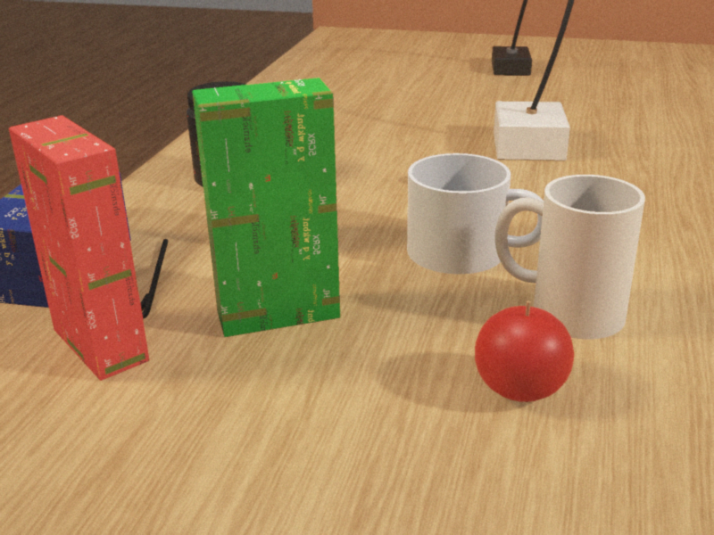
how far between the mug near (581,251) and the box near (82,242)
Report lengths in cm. about 33.9 cm
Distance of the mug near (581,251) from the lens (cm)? about 60.5 cm
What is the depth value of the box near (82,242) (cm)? about 55.3 cm
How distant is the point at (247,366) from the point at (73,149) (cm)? about 19.1 cm
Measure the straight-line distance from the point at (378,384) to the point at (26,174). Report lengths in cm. about 28.0 cm
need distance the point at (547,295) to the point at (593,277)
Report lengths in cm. about 4.0 cm
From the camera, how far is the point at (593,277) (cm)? about 61.2 cm
